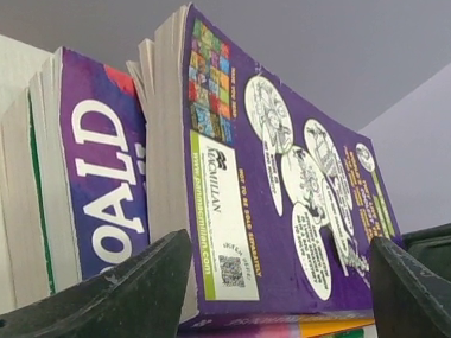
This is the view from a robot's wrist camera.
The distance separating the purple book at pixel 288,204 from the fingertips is 8.0 centimetres.
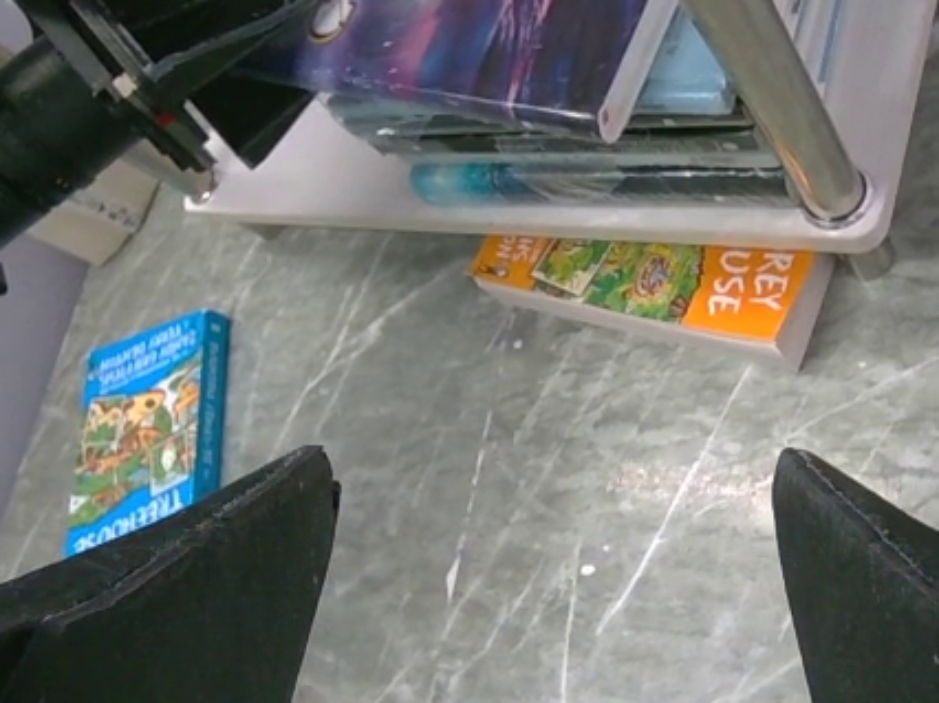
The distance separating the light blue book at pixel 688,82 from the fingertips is 20.5 centimetres.
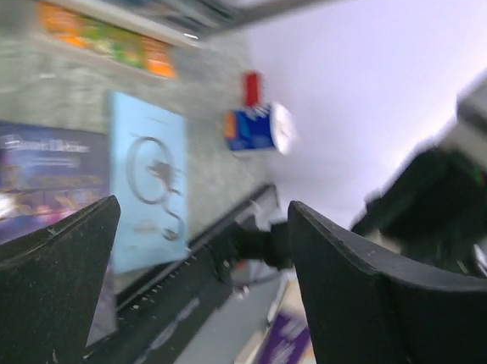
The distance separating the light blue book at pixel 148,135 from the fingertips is 31.7 centimetres.
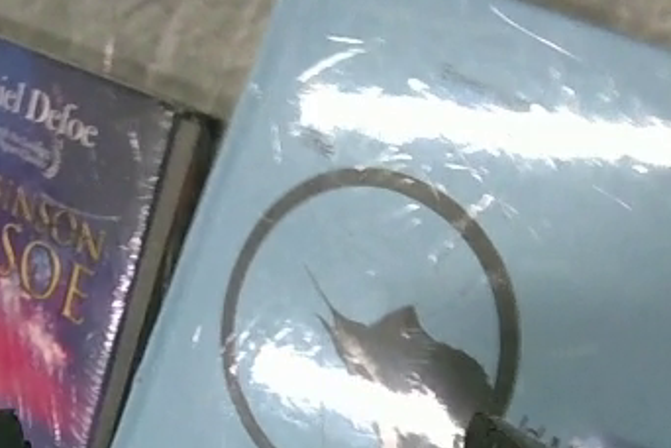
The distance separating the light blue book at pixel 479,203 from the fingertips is 8.3 centimetres.
